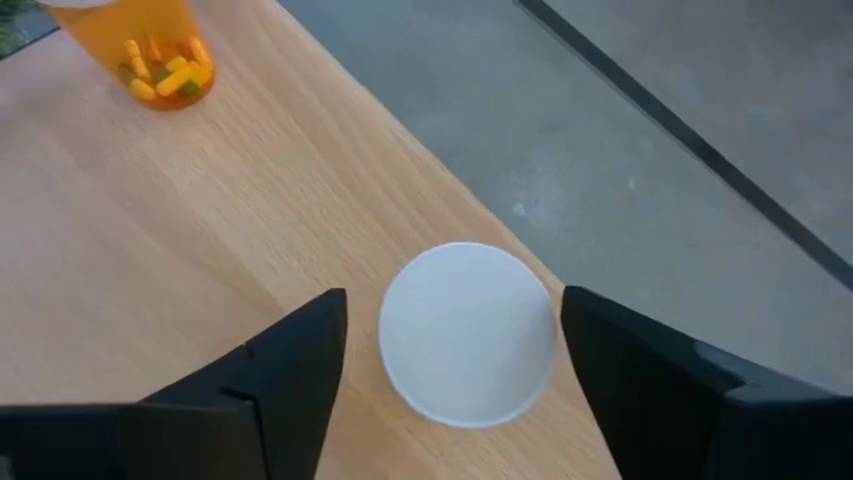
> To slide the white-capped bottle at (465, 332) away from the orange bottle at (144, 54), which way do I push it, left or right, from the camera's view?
Right.
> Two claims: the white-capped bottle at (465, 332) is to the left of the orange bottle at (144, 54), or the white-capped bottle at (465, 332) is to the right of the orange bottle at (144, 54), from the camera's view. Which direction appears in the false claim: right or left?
Left.
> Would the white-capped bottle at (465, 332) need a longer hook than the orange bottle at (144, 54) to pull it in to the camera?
No.
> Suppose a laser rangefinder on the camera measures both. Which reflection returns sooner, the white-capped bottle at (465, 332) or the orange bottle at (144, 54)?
The white-capped bottle.
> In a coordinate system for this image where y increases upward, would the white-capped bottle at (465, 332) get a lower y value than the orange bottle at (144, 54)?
Yes.
